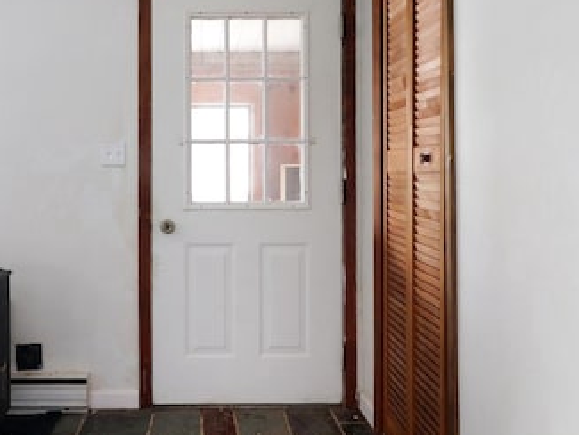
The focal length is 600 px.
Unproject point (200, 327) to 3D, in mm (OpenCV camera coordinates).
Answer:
(-446, 538, 2977)

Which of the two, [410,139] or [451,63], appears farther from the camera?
[410,139]

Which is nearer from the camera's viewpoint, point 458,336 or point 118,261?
point 458,336

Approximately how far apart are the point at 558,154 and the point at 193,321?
1.97 meters

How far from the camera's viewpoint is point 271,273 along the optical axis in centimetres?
302

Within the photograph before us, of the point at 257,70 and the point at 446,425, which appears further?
the point at 257,70

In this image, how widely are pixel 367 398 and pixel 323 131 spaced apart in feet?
4.20

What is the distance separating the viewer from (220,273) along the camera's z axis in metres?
2.99

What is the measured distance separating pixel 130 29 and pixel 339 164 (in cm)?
122

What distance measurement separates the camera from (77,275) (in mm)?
2868

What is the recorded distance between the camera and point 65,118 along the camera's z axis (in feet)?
9.22

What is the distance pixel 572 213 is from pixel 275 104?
5.88 ft

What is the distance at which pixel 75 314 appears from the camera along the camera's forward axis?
2.87 m

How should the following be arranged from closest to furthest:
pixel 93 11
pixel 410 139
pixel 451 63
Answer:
pixel 451 63, pixel 410 139, pixel 93 11

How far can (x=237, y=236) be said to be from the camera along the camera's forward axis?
2.99 m

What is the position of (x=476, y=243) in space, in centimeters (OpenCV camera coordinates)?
(53, 7, 187)

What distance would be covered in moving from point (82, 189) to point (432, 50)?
5.62 feet

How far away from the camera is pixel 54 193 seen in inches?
111

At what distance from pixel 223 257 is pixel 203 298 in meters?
0.22

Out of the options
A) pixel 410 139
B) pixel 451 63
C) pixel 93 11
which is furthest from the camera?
pixel 93 11

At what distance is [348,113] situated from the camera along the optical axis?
3.00 meters

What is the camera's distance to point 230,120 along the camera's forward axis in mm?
2942

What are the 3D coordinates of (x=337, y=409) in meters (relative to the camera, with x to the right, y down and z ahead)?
(0.22, 0.92, 3.05)
